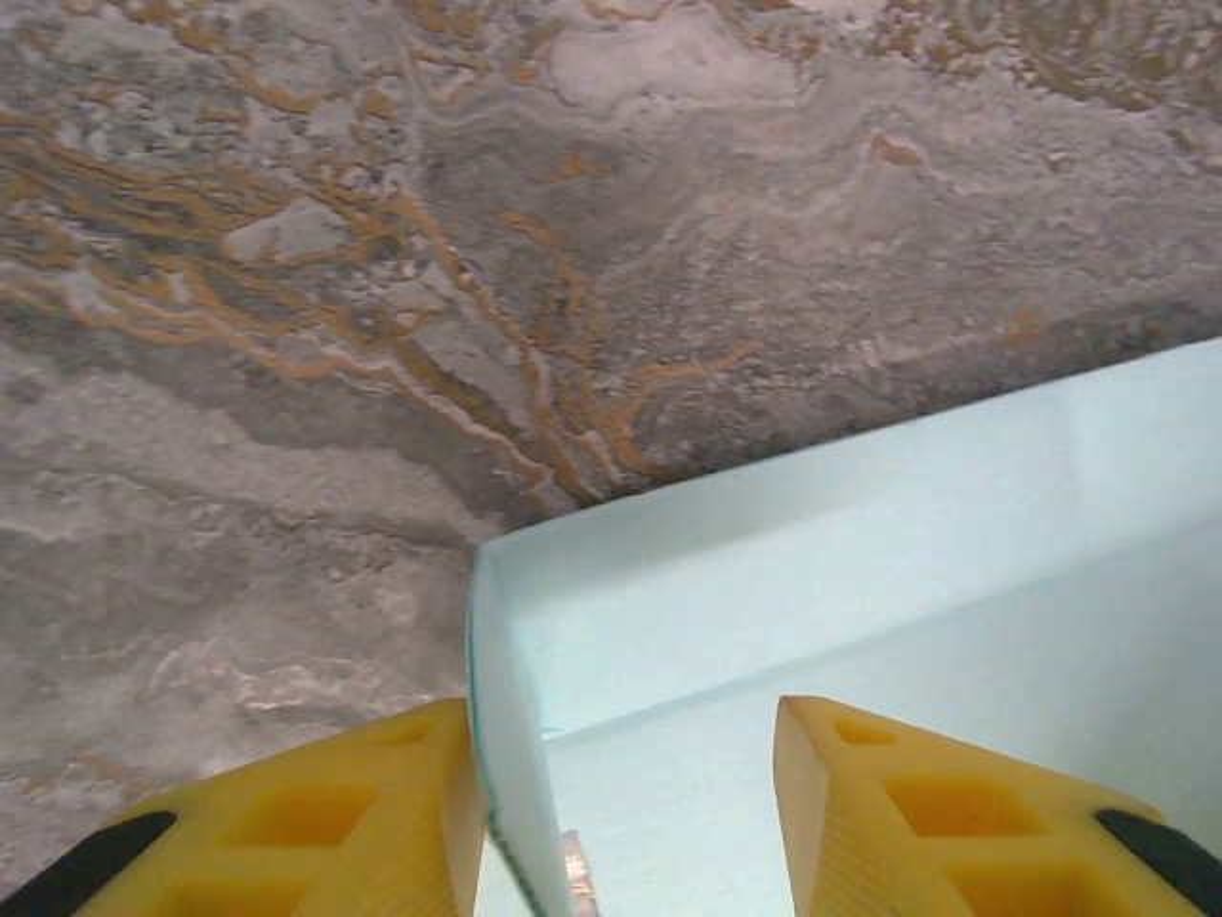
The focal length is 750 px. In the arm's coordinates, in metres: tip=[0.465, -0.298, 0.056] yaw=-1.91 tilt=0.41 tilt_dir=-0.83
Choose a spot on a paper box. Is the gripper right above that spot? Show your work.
Paper box: pixel (898, 537)
Spot straight below the gripper: (591, 655)
Error right in the image ~ 0.055 m
Error up in the image ~ 0.017 m
Image right, in the arm's axes = (cos(yaw), sin(yaw)) = (cos(-1.91), sin(-1.91)) = (-0.333, -0.943)
Image up, in the arm's axes = (-sin(yaw), cos(yaw)) = (0.943, -0.333)
Move = error right * image right + error up * image up = 0.055 * (-0.333, -0.943) + 0.017 * (0.943, -0.333) = (-0.002, -0.058) m
New position = tip + move = (0.465, -0.298) + (-0.002, -0.058) = (0.463, -0.356) m
Length of the move = sqrt((-0.002)**2 + (-0.058)**2) = 0.058 m
Lined up (within 0.02 m)? 0.058 >= 0.02, so no
